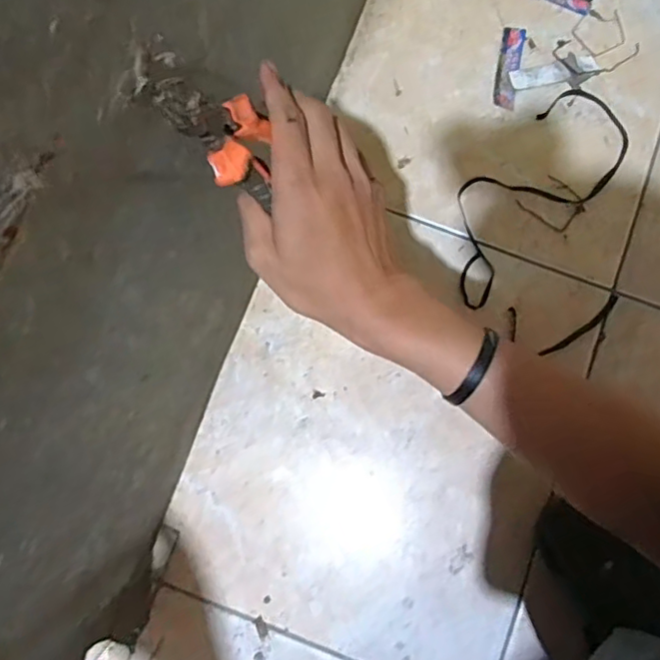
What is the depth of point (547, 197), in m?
0.604
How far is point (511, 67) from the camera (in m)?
0.630
